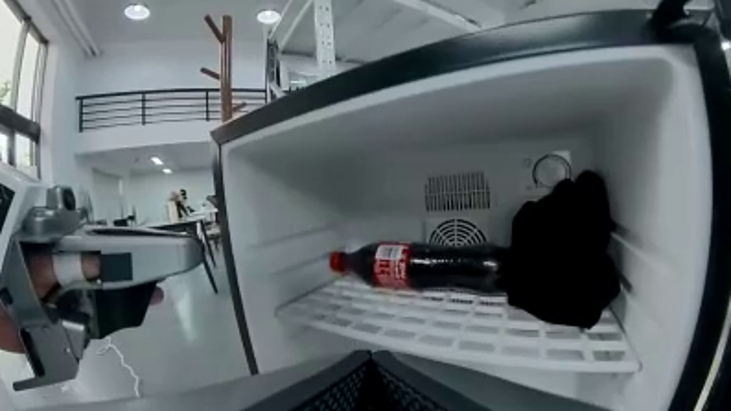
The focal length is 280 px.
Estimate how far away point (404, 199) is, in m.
0.400
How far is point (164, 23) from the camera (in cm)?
385.6
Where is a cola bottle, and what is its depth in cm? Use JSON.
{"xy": [400, 266], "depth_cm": 32.9}
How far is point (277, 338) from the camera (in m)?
0.314
